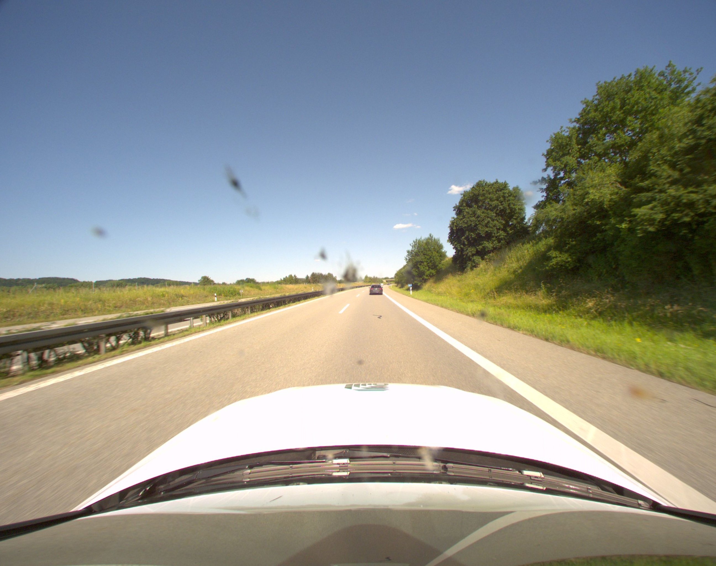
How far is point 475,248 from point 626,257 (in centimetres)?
2032

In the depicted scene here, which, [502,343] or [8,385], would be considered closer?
[8,385]

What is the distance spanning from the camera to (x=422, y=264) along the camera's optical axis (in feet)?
149

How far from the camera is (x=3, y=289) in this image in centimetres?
2175

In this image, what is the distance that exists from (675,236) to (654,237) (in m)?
0.46

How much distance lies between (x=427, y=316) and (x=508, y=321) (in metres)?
3.47

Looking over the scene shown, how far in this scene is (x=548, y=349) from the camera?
5915 mm

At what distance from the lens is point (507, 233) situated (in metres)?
27.8

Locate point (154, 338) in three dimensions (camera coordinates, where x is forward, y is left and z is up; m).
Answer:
(8.48, 6.62, -1.77)

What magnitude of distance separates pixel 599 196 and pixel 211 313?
1641 centimetres

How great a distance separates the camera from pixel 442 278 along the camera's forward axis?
1463 inches

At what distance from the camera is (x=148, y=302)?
28.0m

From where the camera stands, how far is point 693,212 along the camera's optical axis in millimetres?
7809

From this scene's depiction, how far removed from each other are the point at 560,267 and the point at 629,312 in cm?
594

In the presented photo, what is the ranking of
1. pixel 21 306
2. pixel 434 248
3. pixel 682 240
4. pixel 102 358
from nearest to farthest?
pixel 102 358
pixel 682 240
pixel 21 306
pixel 434 248

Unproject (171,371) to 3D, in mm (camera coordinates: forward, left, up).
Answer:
(4807, 3431, -1584)

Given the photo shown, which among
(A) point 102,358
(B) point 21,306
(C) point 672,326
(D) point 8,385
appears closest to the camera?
(D) point 8,385

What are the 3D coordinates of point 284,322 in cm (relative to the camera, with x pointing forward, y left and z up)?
(1077, 314, -162)

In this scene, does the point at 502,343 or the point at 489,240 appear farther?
the point at 489,240

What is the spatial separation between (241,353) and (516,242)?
86.2 ft

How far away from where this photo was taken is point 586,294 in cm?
1140

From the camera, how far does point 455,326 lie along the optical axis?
9.06m

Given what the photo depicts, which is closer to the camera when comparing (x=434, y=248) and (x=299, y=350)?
(x=299, y=350)
